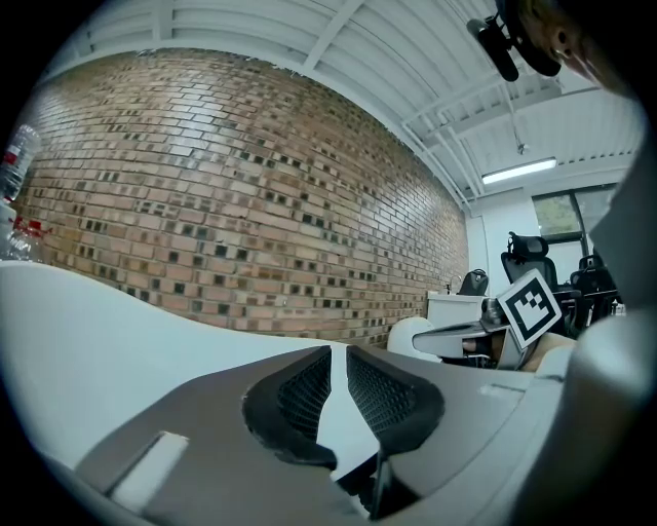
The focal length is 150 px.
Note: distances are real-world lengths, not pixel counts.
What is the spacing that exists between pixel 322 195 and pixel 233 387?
86.4cm

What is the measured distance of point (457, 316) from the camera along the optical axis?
1077 millimetres

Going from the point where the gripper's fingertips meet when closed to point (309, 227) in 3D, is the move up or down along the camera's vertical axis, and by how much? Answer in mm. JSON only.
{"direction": "up", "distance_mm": 236}

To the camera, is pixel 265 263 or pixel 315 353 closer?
pixel 315 353

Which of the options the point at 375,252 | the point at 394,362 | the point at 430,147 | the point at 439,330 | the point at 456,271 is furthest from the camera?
the point at 456,271

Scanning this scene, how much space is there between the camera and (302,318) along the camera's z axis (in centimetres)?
70.7

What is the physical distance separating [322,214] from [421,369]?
0.803 meters

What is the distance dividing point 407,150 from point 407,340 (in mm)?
1869

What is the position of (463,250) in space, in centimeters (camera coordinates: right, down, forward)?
(229.0, -24.7, 220.5)

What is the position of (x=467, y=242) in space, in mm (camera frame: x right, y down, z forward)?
(2661, -419, 2440)

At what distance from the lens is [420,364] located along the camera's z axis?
6.9 centimetres

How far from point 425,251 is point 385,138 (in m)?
1.161

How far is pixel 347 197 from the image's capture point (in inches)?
34.99

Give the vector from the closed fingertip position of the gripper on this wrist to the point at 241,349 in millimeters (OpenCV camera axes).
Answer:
(-358, 281, 399)

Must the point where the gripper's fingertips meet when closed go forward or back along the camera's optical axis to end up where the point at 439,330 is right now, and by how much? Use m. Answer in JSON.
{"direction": "forward", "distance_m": 0.078}

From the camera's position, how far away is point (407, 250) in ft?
3.878

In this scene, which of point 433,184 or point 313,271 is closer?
point 313,271

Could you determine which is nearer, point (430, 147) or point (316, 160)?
point (316, 160)

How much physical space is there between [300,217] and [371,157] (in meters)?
0.819

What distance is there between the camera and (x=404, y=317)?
3.711 feet

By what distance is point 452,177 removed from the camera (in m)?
2.134

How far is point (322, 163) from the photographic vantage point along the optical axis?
2.660ft

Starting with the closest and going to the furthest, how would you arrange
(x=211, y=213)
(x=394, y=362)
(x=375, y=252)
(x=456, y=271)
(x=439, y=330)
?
(x=394, y=362) → (x=439, y=330) → (x=211, y=213) → (x=375, y=252) → (x=456, y=271)

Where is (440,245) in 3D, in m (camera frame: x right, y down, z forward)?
(1.287, -0.228, 1.595)

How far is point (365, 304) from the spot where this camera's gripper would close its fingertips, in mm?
855

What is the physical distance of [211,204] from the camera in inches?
20.68
